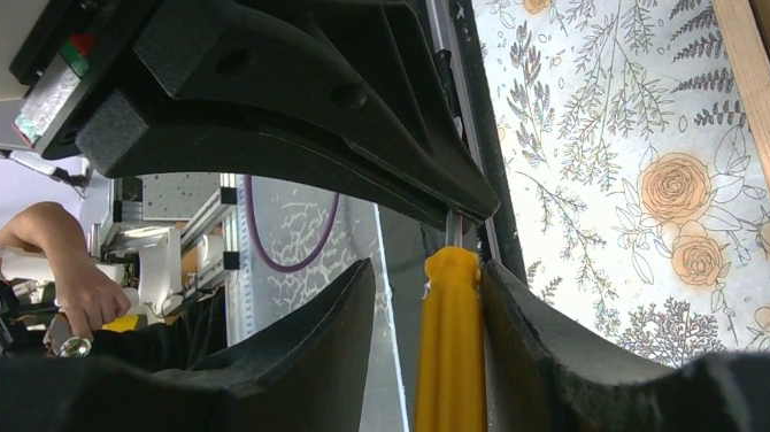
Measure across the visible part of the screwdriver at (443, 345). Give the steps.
True size ~ 1.5 cm
Opposite edges: (421, 345), (483, 345)
Apparent size = 483 - 421 = 62 px
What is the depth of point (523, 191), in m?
0.36
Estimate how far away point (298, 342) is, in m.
0.08
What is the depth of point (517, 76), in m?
0.37
